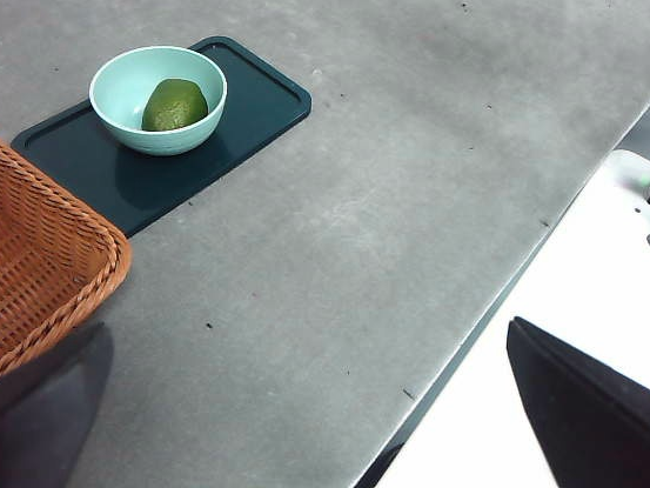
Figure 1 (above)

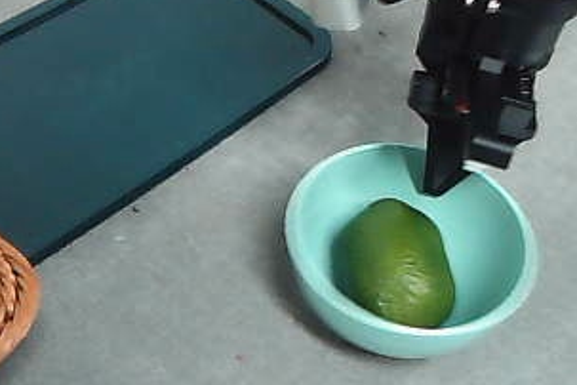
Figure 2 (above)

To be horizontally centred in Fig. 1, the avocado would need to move right.
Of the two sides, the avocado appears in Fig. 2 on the right.
